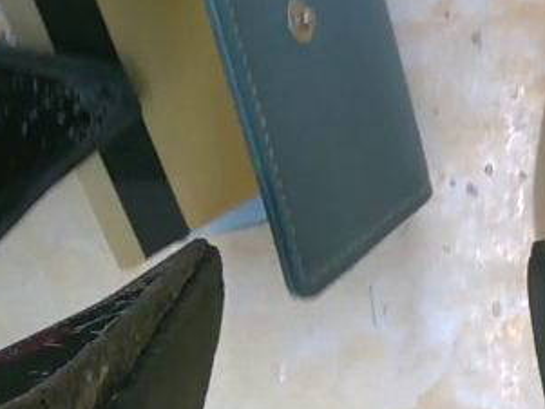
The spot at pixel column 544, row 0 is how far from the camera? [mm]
approximately 208 millimeters
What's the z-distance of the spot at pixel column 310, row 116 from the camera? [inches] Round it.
approximately 6 inches
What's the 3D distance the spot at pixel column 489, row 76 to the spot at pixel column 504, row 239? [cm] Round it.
approximately 5 centimeters
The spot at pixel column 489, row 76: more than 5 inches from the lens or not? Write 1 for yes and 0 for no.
1
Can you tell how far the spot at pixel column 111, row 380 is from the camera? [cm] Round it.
approximately 9 centimeters
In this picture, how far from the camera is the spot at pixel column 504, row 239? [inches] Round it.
approximately 9 inches
